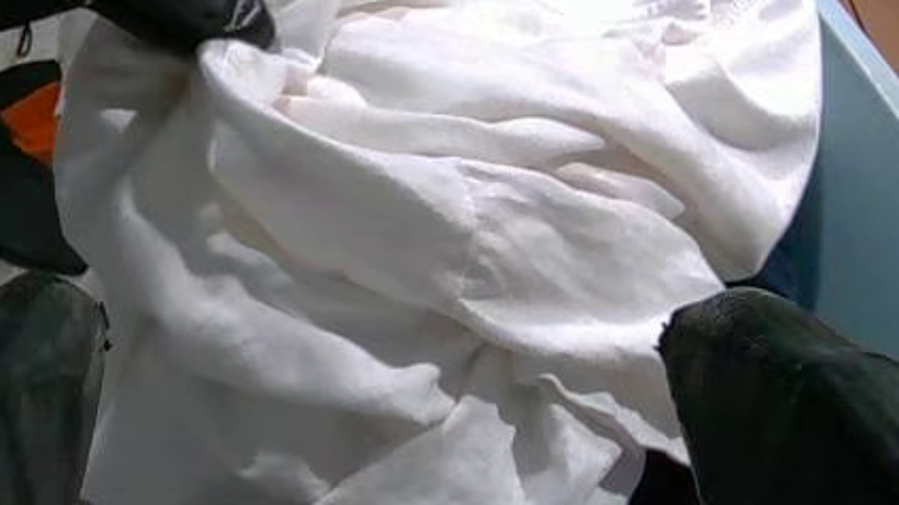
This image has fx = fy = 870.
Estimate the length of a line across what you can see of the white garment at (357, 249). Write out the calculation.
Physical size ~ 22.0 cm
Opposite edges: (65, 221), (721, 285)
Apparent size = sqrt((721 - 65)**2 + (285 - 221)**2) = 659 px
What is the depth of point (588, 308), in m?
0.260
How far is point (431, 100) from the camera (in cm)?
26.4
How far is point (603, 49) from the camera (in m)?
0.322
